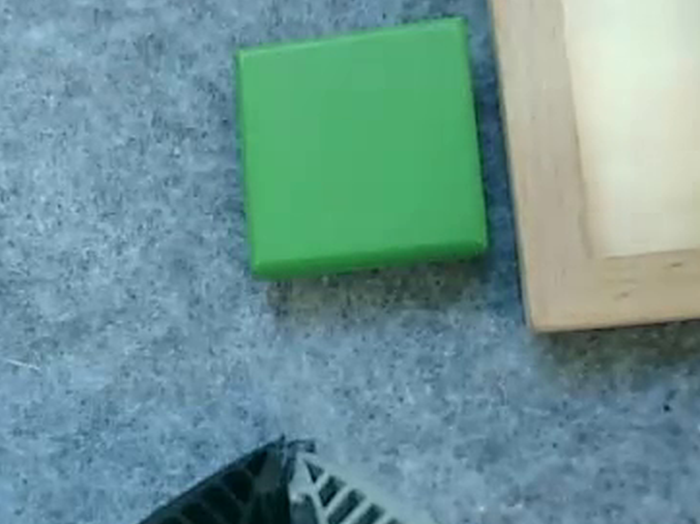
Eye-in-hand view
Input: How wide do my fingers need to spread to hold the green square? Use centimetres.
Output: Around 3.3 centimeters
